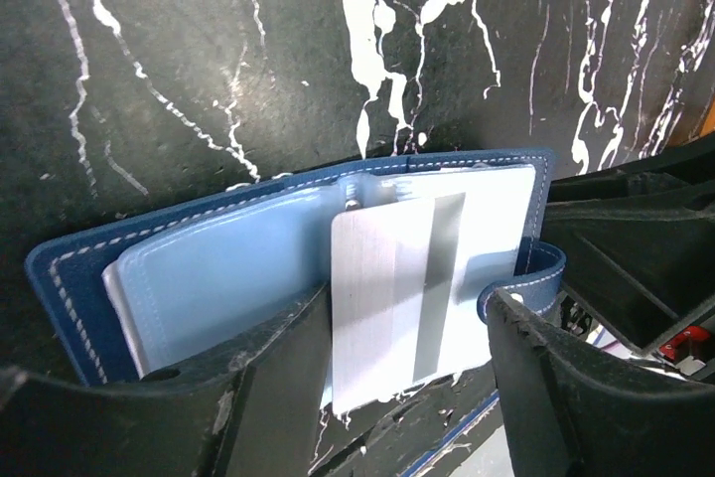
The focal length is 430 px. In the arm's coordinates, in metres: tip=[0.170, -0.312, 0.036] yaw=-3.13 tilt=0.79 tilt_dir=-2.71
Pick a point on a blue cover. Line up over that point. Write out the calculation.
Blue cover: at (69, 260)
Spot straight below the gripper: (403, 291)
Error right in the image ≈ -0.080 m
Error up in the image ≈ 0.044 m
Image right, in the arm's axes = (cos(yaw), sin(yaw)) = (cos(-3.13), sin(-3.13)) = (-1.000, -0.012)
Image up, in the arm's axes = (-sin(yaw), cos(yaw)) = (0.012, -1.000)
Move = error right × image right + error up × image up = -0.080 × (-1.000, -0.012) + 0.044 × (0.012, -1.000) = (0.081, -0.043) m
New position = tip + move = (0.170, -0.312) + (0.081, -0.043) = (0.251, -0.355) m
Distance to move = √(0.081² + (-0.043)²) = 0.092 m
Already lined up (within 0.02 m)? 0.092 ≥ 0.02, so no
